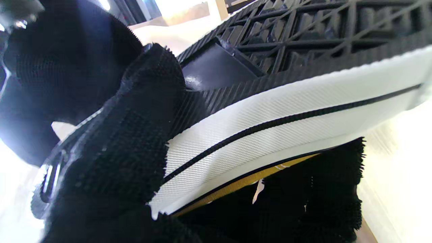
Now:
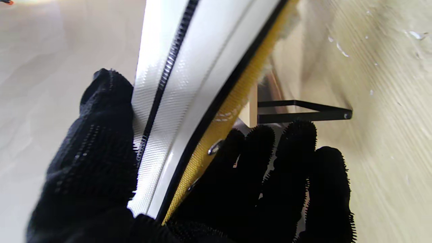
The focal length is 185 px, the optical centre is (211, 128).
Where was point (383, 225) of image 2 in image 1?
out of view
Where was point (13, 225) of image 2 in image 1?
out of view
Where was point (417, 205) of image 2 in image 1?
out of view
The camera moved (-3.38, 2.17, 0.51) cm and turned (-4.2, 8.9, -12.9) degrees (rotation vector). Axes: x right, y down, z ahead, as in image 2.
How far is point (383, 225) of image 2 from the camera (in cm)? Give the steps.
Match in image 1: out of view, so can't triangulate
Estimated depth ≈ 23.1 cm
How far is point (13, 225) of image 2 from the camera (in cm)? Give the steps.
Match in image 1: out of view, so can't triangulate
Estimated depth ≈ 33.9 cm
